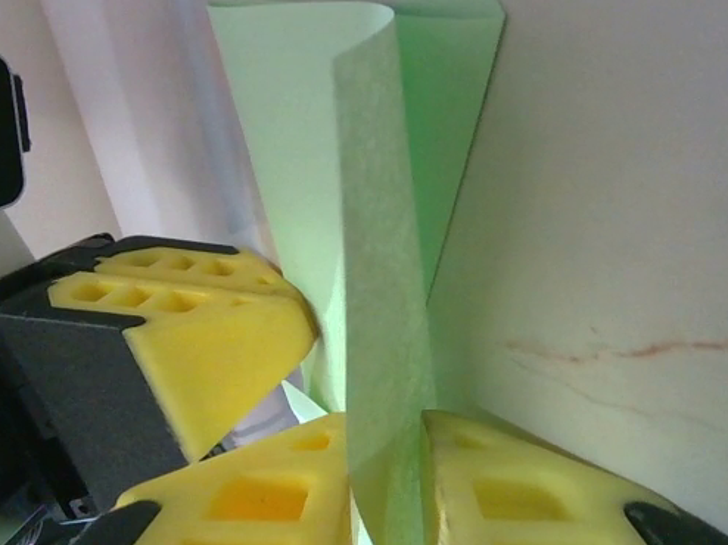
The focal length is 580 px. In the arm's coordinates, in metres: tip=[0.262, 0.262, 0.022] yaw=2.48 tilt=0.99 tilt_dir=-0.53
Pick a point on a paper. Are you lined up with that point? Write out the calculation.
Paper: at (360, 96)
Spot straight below the gripper: (451, 407)
Error right in the image ~ -0.005 m
Error up in the image ~ 0.056 m
Image right, in the arm's axes = (cos(yaw), sin(yaw)) = (cos(2.48), sin(2.48)) = (-0.789, 0.614)
Image up, in the arm's axes = (-sin(yaw), cos(yaw)) = (-0.614, -0.789)
Move = error right * image right + error up * image up = -0.005 * (-0.789, 0.614) + 0.056 * (-0.614, -0.789) = (-0.030, -0.047) m
Target = tip + move = (0.262, 0.262) + (-0.030, -0.047) = (0.232, 0.215) m
Distance to move = sqrt((-0.030)**2 + (-0.047)**2) = 0.056 m
Lined up (within 0.02 m)? 0.056 >= 0.02, so no
